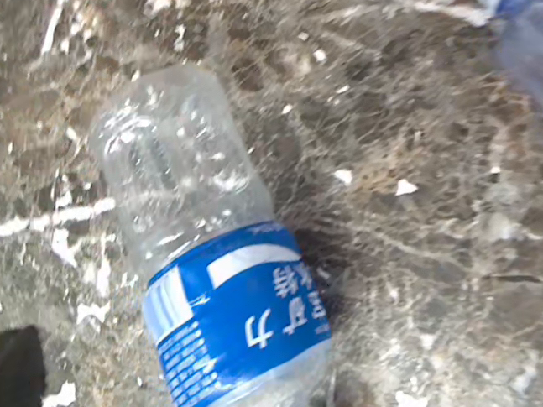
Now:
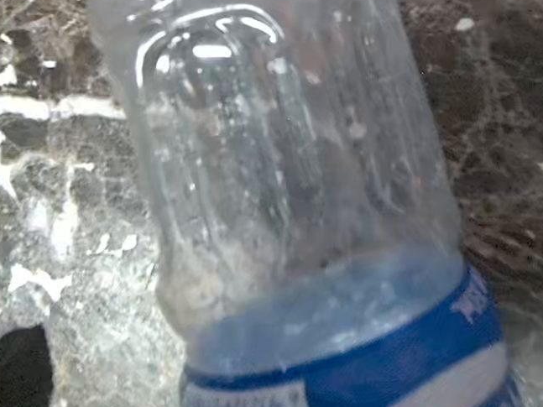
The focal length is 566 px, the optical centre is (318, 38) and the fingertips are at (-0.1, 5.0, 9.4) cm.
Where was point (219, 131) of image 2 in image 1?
[148, 189]
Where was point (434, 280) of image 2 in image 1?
[242, 220]
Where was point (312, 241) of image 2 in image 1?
[193, 225]
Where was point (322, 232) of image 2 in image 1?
[197, 220]
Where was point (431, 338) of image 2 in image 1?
[234, 239]
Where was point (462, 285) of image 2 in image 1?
[260, 223]
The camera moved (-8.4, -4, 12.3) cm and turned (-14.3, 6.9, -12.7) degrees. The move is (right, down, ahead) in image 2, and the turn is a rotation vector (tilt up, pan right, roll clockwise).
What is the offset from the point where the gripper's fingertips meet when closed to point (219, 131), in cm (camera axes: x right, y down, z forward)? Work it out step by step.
Same point in image 1: (148, 189)
Lens distortion: small
Without the rotation = (148, 189) rotated by (14.3, -6.9, 12.7) degrees = (62, 0)
Shift in x = 62 - 219 = -157 px
Pixels from centre = 62 - 318 = -256 px
Depth = (focal length · move right - pixels from centre · move ahead) / shift = (566 · (-8.4) - (-256) · 12.3) / (-157) = (-4754.4 - (-3148.8)) / (-157) = -1605.6 / (-157) = 10.2 cm
Right of the camera = (x - centre x) · depth / focal length = (219 - 318) · 10.2 / 566 = -1.8 cm
Down from the camera = (y - centre y) · depth / focal length = (131 - 38) · 10.2 / 566 = 1.7 cm
From the fingertips = (right, down, depth) - fingertips = (-1.8, 1.7, 10.2) - (-0.1, 5.0, 9.4) = (-1.7, -3.3, 0.8) cm
Is that point where the fingertips would close? no
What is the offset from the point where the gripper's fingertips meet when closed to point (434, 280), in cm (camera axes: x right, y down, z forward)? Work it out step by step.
Same point in image 1: (242, 220)
Lens distortion: small
Without the rotation = (242, 220) rotated by (14.3, -6.9, 12.7) degrees = (154, 49)
Shift in x = 154 - 434 = -280 px
Pixels from centre = 154 - 318 = -164 px
Depth = (focal length · move right - pixels from centre · move ahead) / shift = (566 · (-8.4) - (-164) · 12.3) / (-280) = (-4754.4 - (-2017.2)) / (-280) = -2737.2 / (-280) = 9.8 cm
Right of the camera ≈ 2.0 cm
Down from the camera ≈ 3.9 cm
From the fingertips = (right, down, depth) - fingertips = (2.0, 3.9, 9.8) - (-0.1, 5.0, 9.4) = (2.1, -1.1, 0.4) cm
Is that point where the fingertips would close? maybe
